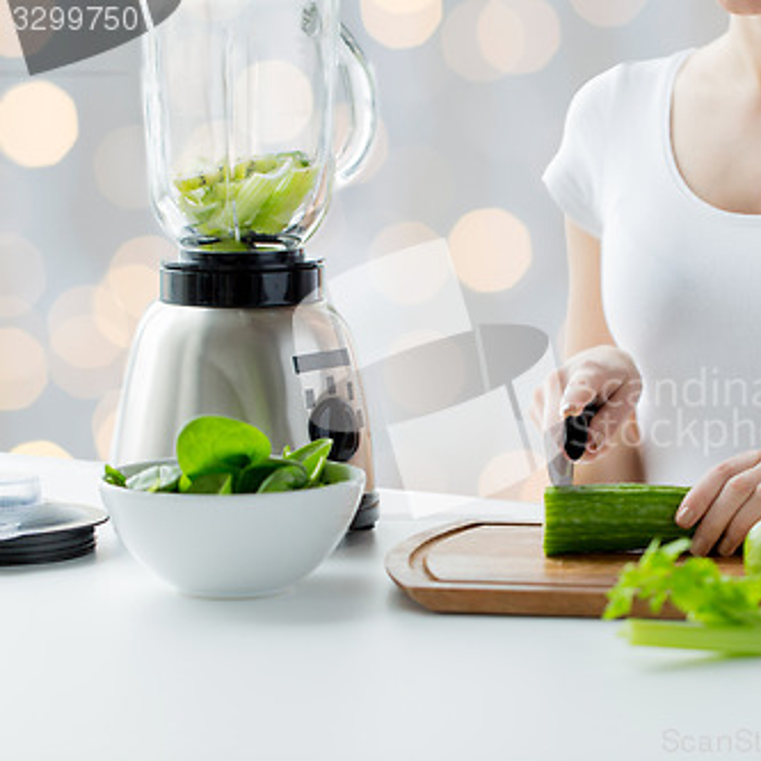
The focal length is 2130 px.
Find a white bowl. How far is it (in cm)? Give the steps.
Pixel: (234, 533)
Endpoints: (119, 538), (348, 529)
Span in the image = √((348 − 119)² + (538 − 529)²) = 229 px
True span ≈ 13.7 cm
Distance = focal length × true span ÷ span in the image = 2130 × 13.7 ÷ 229 = 127.4 cm
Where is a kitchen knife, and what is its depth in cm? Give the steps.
Pixel: (567, 444)
Endpoints: (551, 483), (593, 403)
Span in the image = √((593 − 551)² + (483 − 403)²) = 90 px
True span ≈ 6.3 cm
Distance = focal length × true span ÷ span in the image = 2130 × 6.3 ÷ 90 = 149.1 cm
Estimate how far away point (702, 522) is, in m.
1.36
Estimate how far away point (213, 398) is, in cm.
138.2
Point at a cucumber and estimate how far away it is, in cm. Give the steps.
Pixel: (609, 517)
Endpoints: (545, 524), (677, 508)
Span in the image = √((677 − 545)² + (524 − 508)²) = 133 px
True span ≈ 8.5 cm
Distance = focal length × true span ÷ span in the image = 2130 × 8.5 ÷ 133 = 136.1 cm
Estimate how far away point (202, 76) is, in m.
1.43
